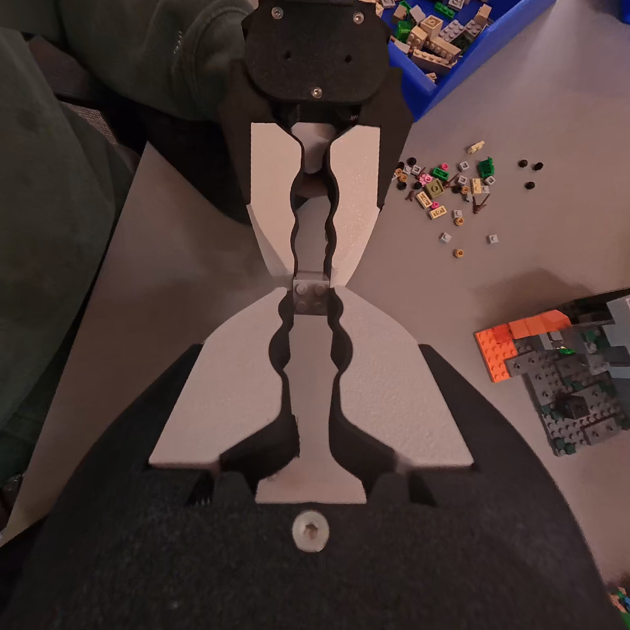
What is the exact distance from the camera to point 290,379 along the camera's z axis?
27.4 cm

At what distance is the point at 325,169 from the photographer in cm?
16.8

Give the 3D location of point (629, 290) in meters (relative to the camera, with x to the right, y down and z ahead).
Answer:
(0.266, -0.021, 0.266)

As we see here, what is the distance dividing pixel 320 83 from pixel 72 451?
309 mm

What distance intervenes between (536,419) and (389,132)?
287 millimetres

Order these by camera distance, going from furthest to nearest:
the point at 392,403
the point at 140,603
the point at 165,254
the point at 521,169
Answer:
the point at 521,169 → the point at 165,254 → the point at 392,403 → the point at 140,603

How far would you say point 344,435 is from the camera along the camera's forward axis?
7.1cm

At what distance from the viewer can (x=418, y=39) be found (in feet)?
1.048

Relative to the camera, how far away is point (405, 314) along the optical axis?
0.294 metres

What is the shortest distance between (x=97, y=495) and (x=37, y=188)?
234 mm

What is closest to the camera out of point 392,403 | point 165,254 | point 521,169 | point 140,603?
point 140,603

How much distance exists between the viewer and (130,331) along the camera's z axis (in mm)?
263

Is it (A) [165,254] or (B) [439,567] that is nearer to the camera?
(B) [439,567]

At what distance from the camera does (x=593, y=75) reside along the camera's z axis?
1.185ft

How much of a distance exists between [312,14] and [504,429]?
19.7 cm

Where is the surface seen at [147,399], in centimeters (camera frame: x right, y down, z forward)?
(-4.1, 2.1, 7.7)

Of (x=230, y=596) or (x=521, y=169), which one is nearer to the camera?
(x=230, y=596)

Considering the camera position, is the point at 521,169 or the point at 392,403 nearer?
the point at 392,403

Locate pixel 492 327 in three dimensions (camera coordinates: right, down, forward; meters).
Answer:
(0.171, 0.011, 0.302)

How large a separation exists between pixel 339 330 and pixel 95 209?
0.828 ft

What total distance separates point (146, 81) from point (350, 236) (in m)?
0.234

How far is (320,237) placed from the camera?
295mm

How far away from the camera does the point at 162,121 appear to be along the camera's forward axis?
0.271m
